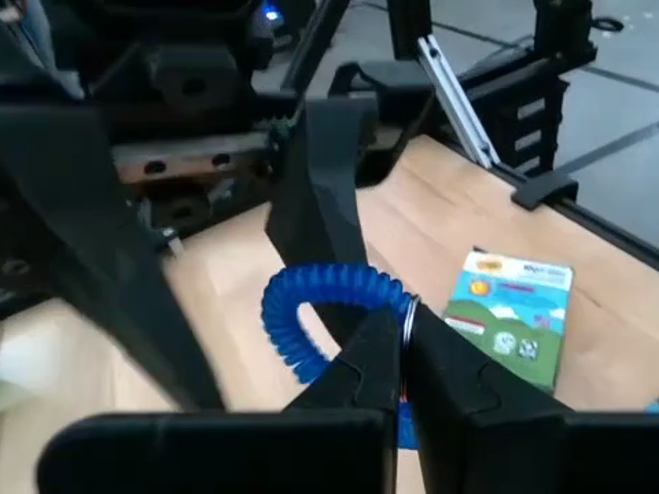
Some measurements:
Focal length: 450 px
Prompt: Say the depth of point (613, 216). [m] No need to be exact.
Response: 1.54 m

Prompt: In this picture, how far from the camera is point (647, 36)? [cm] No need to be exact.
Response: 261 cm

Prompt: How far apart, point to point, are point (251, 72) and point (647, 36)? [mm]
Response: 3412 mm

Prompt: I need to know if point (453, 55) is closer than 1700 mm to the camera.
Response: no

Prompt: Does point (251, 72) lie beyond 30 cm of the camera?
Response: no

